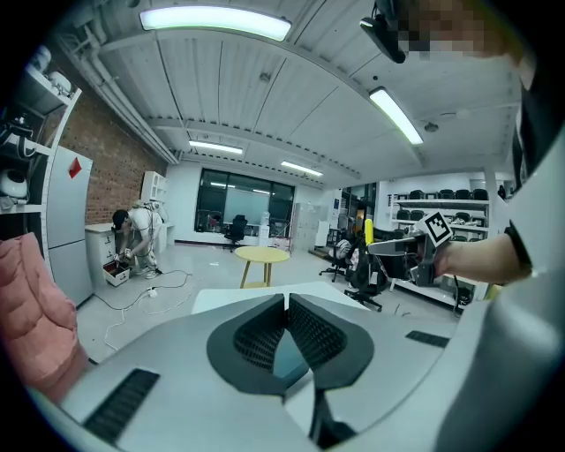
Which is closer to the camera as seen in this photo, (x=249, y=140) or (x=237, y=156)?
(x=249, y=140)

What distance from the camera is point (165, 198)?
10.814ft

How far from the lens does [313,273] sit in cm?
305.3

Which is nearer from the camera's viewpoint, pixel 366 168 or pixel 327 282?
pixel 327 282

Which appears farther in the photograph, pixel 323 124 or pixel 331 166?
pixel 331 166

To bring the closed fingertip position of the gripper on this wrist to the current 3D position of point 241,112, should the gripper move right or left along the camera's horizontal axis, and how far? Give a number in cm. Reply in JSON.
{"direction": "left", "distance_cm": 80.1}

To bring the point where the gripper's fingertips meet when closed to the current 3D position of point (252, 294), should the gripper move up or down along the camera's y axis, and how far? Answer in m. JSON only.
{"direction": "down", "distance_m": 0.227}

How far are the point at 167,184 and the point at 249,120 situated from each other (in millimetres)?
3265

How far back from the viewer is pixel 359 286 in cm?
151.2

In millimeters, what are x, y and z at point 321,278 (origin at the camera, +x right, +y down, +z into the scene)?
(802, 1109, 2779)

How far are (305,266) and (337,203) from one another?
3.471m

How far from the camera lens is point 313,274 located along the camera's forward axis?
292.6 centimetres

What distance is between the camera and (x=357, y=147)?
2519 mm

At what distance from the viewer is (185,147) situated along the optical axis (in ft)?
10.289

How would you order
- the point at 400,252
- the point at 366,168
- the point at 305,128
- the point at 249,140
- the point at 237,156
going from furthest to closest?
the point at 237,156 > the point at 366,168 > the point at 249,140 > the point at 305,128 > the point at 400,252

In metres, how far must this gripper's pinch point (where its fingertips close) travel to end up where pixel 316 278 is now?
2.908

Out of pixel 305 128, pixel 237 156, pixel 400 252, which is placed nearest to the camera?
pixel 400 252

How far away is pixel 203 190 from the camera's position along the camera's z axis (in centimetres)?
421.8

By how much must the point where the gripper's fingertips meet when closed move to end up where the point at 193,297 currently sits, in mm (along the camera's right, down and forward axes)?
(-1206, 863, 1322)

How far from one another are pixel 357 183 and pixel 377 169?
3.108 feet

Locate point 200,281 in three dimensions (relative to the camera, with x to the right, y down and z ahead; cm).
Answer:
(-138.2, 86.9, 189.1)

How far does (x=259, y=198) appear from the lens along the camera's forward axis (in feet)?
16.509

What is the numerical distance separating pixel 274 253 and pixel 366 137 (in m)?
2.752

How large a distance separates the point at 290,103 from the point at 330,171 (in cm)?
282.3

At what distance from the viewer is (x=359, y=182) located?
13.401 ft

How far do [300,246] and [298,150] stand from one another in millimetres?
3363

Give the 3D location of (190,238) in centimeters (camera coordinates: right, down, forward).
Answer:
(-320.5, 35.8, 394.6)
